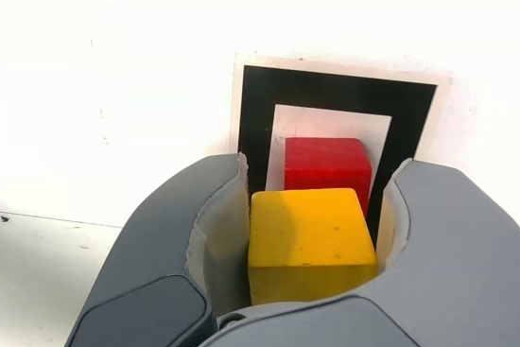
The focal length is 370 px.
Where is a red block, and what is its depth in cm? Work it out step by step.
Location: (320, 163)
Opposite edges: (285, 172), (371, 177)
Size in the image = √((371 - 285)² + (177 - 172)²) = 86 px
True size ≈ 3.9 cm
Distance = focal length · true size / size in the image = 370 · 3.9 / 86 = 16.8 cm
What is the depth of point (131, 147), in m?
0.214
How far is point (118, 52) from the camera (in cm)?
18.9
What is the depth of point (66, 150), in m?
0.219
